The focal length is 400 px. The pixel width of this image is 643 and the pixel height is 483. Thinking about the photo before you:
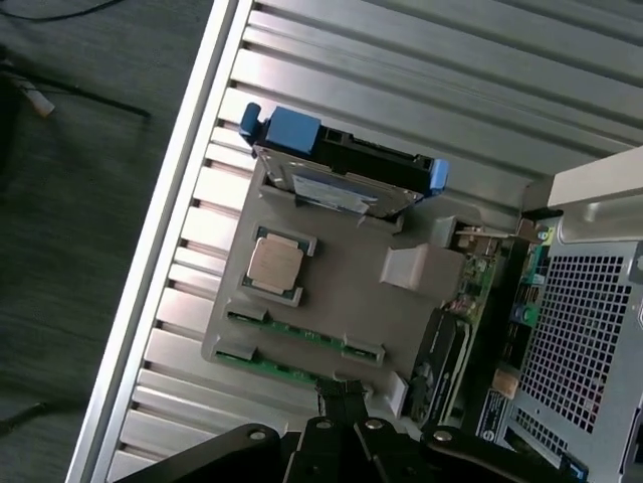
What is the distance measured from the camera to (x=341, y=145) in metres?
0.22

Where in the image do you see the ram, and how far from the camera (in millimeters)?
(302,330), 355 millimeters

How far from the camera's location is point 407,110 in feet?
1.25

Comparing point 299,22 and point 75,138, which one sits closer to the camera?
point 299,22

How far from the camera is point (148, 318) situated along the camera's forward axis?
371 millimetres

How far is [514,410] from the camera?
0.32 meters

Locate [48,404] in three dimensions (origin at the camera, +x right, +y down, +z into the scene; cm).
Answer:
(-83.2, 48.3, 119.6)

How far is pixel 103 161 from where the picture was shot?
4.011ft

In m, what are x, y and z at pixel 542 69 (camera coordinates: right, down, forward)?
(0.218, -0.173, 0.386)

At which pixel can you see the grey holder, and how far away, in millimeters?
(342, 293), 367 millimeters

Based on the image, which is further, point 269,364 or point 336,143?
point 269,364

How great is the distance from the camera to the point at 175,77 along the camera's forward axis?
1.24 metres

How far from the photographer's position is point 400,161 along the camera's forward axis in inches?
8.79

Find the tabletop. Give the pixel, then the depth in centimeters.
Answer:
(422, 90), 38.2 centimeters

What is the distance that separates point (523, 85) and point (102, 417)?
51.5 cm

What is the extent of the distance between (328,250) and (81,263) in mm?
1123

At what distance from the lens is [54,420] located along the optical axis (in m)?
1.20

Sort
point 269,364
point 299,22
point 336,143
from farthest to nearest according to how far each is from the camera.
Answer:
point 299,22 > point 269,364 > point 336,143

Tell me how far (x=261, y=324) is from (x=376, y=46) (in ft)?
0.93

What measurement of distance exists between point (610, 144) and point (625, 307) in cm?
22.2
